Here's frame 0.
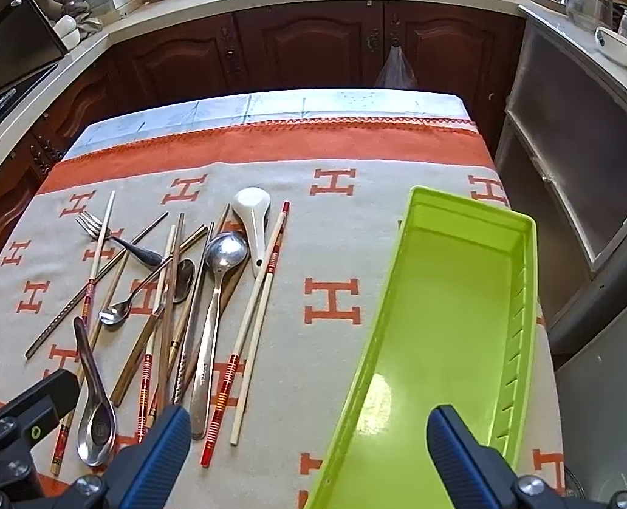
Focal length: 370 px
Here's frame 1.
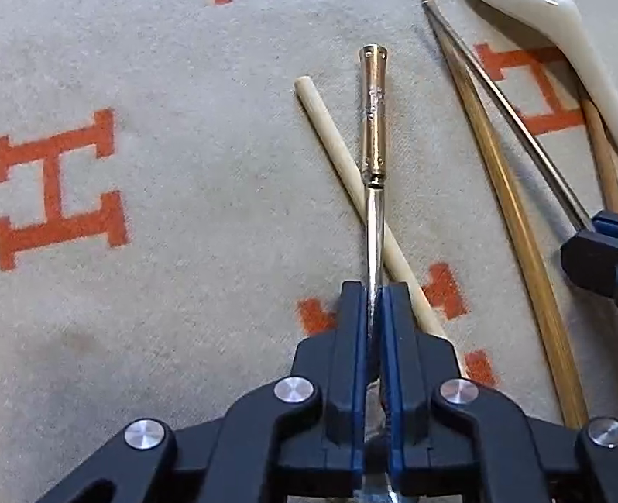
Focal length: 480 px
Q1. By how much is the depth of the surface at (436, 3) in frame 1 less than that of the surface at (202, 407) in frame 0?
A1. 98 millimetres

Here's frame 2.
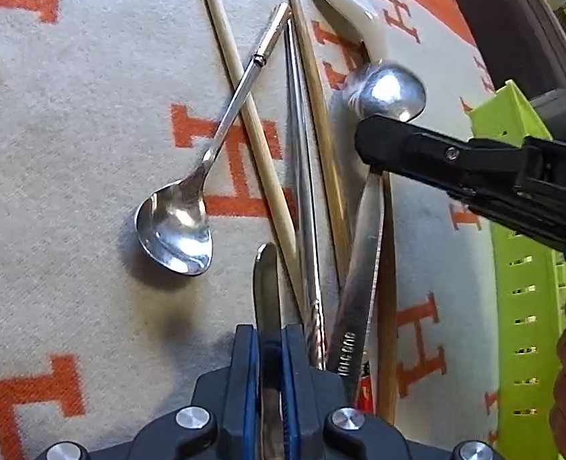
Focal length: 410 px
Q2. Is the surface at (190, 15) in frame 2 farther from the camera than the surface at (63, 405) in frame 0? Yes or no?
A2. yes

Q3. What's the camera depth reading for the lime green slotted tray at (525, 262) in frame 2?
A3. 247 millimetres

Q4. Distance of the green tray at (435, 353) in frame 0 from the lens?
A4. 268 millimetres

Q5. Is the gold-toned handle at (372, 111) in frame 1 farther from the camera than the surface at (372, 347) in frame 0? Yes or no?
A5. no

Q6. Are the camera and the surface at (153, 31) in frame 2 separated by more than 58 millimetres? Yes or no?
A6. yes

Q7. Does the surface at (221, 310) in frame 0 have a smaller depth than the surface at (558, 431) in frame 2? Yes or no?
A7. no

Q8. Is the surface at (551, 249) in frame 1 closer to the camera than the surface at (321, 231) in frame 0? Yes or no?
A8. yes

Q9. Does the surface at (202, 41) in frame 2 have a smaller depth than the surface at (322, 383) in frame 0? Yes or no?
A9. yes

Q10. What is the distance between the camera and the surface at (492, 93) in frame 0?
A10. 924 millimetres

